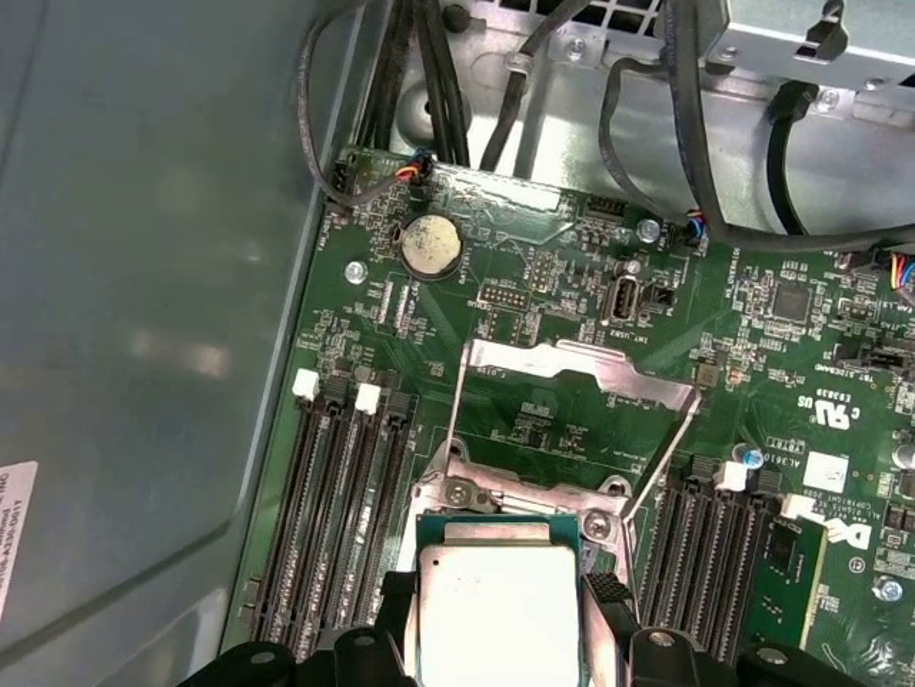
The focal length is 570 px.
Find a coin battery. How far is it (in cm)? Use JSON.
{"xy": [429, 246], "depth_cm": 19.0}
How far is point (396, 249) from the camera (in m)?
0.194
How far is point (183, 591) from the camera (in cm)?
16.0
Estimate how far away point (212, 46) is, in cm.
11.6
